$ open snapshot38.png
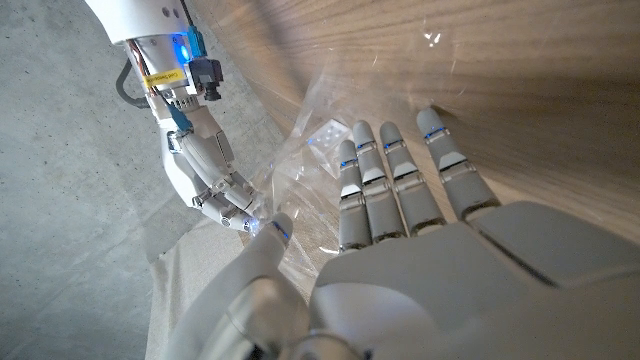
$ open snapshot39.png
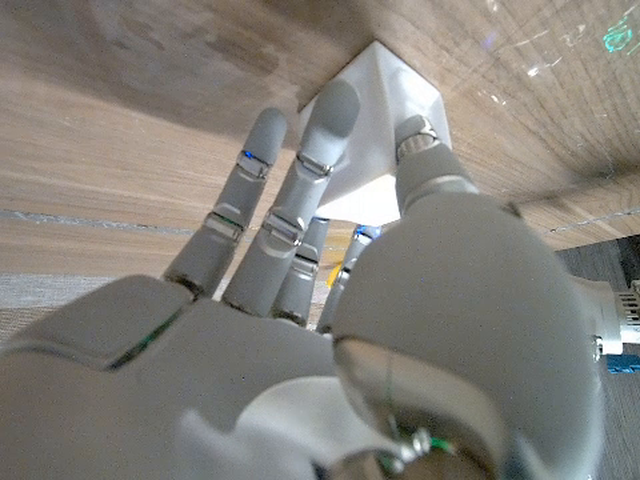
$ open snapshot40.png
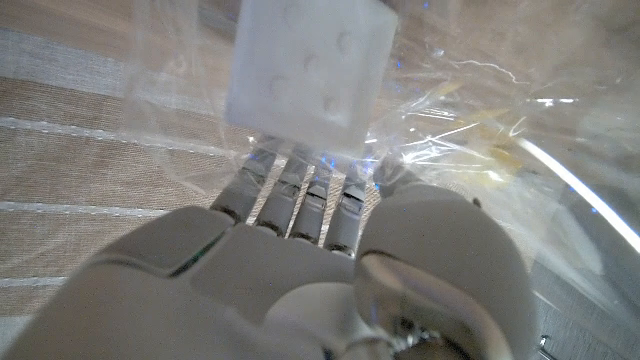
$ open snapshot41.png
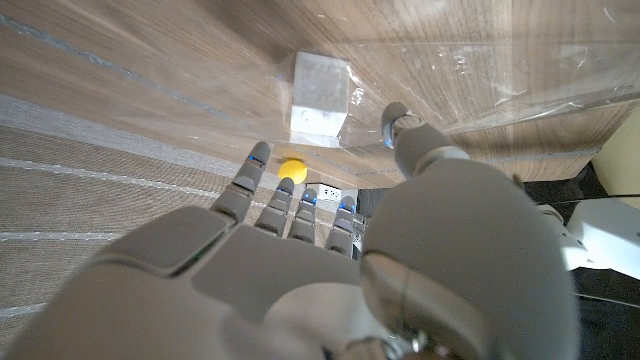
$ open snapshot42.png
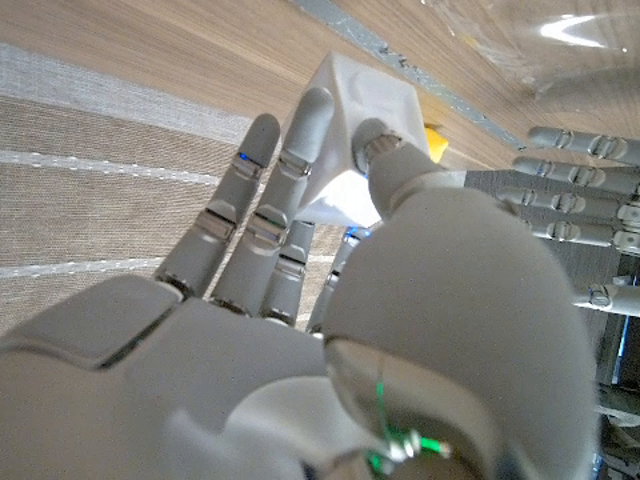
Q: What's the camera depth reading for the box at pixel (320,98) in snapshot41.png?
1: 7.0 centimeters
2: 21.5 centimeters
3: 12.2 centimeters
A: 2
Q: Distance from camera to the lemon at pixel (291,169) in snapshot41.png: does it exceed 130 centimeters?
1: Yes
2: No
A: 2
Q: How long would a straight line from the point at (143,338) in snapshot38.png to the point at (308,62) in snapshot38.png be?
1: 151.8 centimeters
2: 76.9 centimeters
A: 1
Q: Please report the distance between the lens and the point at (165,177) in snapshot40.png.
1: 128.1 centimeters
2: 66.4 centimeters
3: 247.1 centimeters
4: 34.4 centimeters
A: 4
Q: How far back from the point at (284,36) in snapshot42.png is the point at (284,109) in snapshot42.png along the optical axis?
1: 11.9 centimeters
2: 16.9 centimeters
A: 2
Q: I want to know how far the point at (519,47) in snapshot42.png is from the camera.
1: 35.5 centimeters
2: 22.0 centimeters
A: 2
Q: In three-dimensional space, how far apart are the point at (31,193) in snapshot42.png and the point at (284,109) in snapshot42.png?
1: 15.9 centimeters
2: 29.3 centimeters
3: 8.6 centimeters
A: 2
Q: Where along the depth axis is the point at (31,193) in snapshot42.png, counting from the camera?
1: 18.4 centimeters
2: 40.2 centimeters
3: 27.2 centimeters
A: 3
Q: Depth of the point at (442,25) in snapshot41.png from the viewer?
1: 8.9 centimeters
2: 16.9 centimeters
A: 2
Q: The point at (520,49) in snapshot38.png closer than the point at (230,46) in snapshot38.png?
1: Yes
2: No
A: 1
